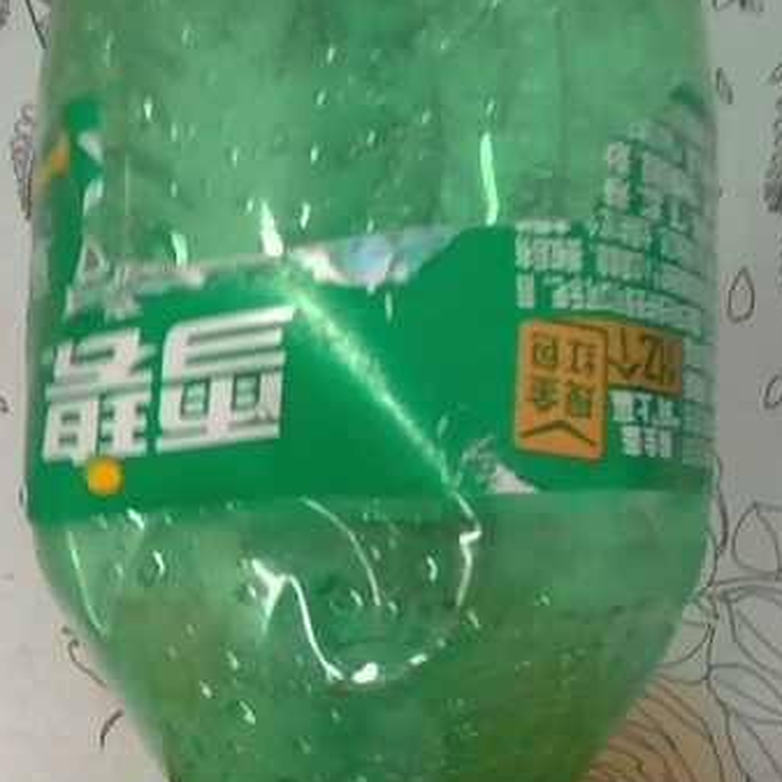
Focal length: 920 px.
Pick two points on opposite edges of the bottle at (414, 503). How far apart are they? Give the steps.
Real size: about 5.6 cm
Endpoints: (29, 503), (706, 503)
Size in pixels = 706 - 29 = 677 px
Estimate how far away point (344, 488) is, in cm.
6.5
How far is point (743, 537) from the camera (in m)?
0.114
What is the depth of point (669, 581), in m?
0.075
